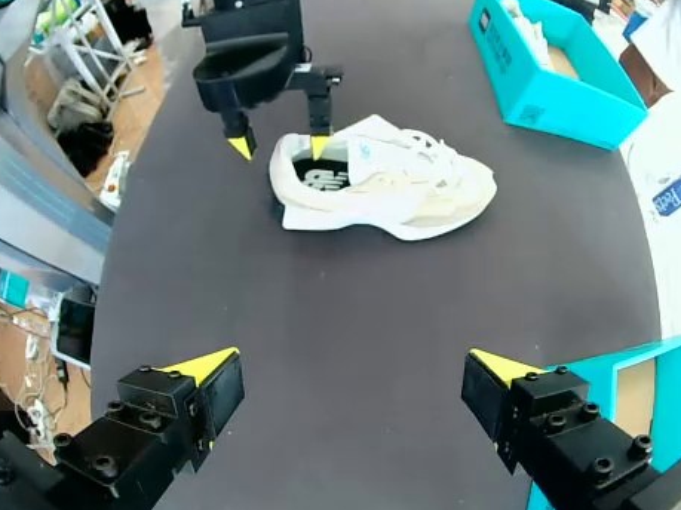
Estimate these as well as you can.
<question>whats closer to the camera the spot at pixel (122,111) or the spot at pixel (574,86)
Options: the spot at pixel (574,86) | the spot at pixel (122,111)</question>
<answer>the spot at pixel (574,86)</answer>
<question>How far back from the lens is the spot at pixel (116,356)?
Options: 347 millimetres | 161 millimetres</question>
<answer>347 millimetres</answer>
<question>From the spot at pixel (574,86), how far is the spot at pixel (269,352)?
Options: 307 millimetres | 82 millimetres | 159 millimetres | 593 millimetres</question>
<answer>593 millimetres</answer>
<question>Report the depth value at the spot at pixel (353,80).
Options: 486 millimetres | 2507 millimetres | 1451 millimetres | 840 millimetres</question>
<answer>486 millimetres</answer>
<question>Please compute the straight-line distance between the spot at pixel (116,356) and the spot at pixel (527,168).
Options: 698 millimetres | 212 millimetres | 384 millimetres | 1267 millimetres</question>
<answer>698 millimetres</answer>
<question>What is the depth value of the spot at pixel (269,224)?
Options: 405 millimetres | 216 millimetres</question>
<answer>405 millimetres</answer>
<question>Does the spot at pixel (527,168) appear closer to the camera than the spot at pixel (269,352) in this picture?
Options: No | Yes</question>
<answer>No</answer>
